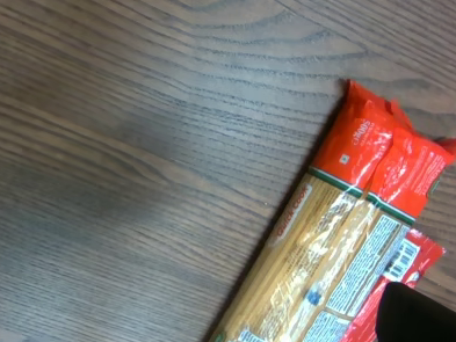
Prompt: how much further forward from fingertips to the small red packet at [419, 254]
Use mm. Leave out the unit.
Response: 162

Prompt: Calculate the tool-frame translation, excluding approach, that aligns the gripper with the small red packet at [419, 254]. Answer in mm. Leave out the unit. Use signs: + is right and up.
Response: [192, -114]

